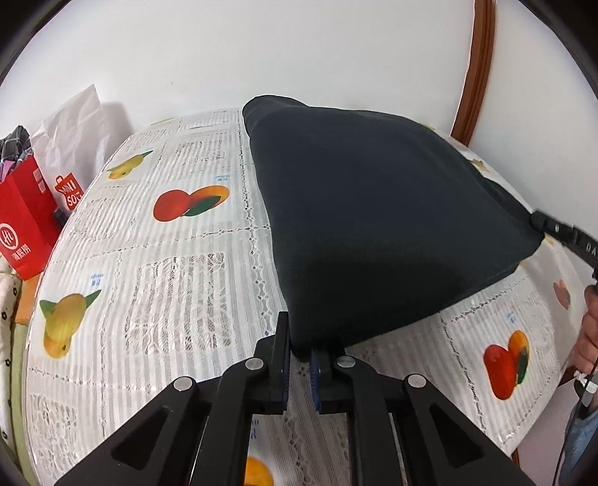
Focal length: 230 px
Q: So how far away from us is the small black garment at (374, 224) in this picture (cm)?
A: Roughly 11 cm.
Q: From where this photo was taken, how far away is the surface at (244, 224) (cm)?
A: The camera is 19 cm from the surface at (244, 224).
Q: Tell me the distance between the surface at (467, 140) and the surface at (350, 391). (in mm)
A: I'd say 826 mm.
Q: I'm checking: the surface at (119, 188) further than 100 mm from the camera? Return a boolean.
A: True
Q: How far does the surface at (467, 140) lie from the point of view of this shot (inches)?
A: It's 20 in away.
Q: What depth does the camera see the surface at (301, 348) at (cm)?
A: Roughly 9 cm from the viewpoint.
